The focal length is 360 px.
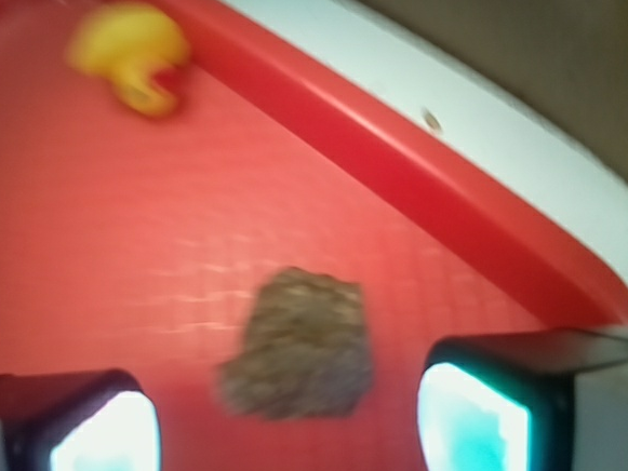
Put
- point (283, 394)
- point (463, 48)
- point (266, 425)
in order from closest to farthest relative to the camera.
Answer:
1. point (283, 394)
2. point (266, 425)
3. point (463, 48)

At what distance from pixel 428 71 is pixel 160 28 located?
9.2cm

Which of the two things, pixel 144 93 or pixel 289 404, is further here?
pixel 144 93

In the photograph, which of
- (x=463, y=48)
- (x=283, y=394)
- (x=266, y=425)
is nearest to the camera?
(x=283, y=394)

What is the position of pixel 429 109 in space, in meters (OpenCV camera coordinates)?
(0.041, -0.044, 0.127)

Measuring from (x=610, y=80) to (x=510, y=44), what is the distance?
0.109 feet

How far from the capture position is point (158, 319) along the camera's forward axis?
9.7 centimetres

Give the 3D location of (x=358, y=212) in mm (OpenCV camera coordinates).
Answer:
(13, -7, 109)

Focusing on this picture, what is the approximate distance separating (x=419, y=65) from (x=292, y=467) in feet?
0.45

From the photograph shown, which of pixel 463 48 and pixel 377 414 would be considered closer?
pixel 377 414

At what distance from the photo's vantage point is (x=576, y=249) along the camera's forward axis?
9.1cm

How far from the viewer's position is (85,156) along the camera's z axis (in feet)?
0.36

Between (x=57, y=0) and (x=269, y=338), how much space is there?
0.16 metres

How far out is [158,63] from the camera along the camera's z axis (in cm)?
10.5

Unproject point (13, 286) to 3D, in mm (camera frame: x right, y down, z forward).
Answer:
(-90, 15, 96)

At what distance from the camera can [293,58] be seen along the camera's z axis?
0.343 feet

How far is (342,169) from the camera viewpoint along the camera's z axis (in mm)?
112

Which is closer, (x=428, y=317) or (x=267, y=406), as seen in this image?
(x=267, y=406)

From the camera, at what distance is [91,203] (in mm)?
105

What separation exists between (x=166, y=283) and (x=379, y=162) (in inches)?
2.76

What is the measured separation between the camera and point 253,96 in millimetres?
115

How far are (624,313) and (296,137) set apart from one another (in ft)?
0.34

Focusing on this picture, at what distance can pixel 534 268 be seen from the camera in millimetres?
94
